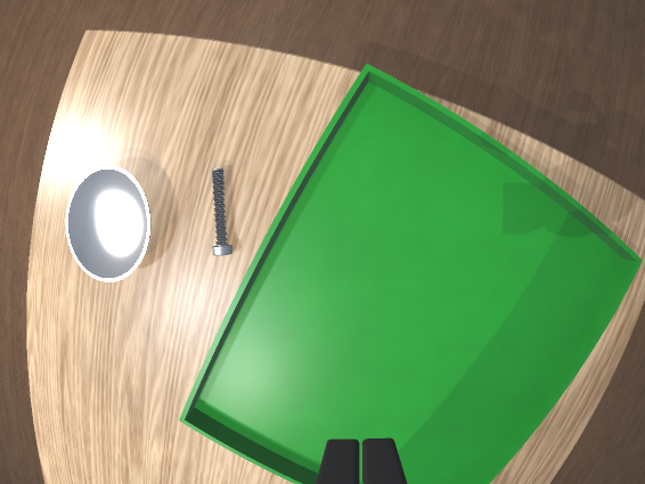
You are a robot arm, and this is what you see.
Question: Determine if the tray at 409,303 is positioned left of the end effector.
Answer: No

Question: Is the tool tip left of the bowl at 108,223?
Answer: No

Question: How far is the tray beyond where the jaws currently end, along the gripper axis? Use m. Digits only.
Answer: 0.185

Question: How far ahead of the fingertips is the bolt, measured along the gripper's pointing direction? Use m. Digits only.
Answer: 0.180

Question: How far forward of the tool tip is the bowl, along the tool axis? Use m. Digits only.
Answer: 0.190

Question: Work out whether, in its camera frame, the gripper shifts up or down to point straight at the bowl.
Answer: up

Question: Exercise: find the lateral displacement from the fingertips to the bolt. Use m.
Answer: 0.102 to the left

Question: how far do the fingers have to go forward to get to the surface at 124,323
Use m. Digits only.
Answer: 0.192

